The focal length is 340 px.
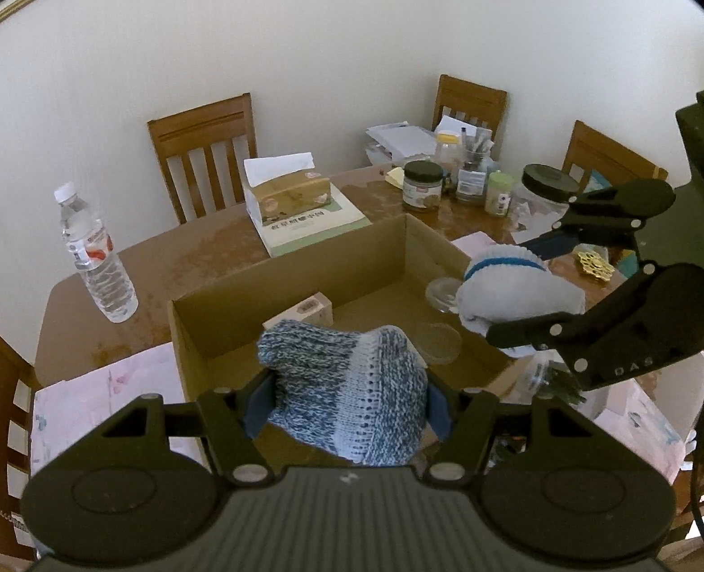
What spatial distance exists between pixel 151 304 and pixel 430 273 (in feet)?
1.330

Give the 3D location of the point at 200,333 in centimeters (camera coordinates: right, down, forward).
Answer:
(-16.4, 5.1, 33.5)

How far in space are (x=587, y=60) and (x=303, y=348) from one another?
4.214ft

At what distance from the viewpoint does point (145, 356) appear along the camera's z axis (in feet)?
1.187

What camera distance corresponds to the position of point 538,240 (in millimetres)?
210

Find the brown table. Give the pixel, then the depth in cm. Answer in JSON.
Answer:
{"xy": [150, 271], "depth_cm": 50.2}

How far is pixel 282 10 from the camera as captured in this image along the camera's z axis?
2.924ft

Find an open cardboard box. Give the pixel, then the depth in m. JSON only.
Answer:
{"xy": [307, 261], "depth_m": 0.359}

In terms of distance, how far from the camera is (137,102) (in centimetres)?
85.5

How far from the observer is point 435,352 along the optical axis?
0.365 m

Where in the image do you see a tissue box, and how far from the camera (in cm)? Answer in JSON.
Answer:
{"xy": [289, 192], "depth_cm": 52.7}

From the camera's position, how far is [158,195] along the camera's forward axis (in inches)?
43.35

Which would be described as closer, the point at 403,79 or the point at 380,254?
the point at 380,254

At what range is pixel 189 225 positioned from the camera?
60.1cm

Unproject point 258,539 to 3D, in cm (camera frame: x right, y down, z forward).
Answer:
(-1.5, 4.0, 4.0)

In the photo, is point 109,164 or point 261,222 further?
point 109,164

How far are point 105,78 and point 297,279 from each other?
1104 mm

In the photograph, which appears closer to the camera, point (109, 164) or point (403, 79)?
point (109, 164)

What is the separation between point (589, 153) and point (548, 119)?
0.748 ft

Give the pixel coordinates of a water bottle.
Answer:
(94, 258)

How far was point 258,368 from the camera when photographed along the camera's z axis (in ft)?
1.180
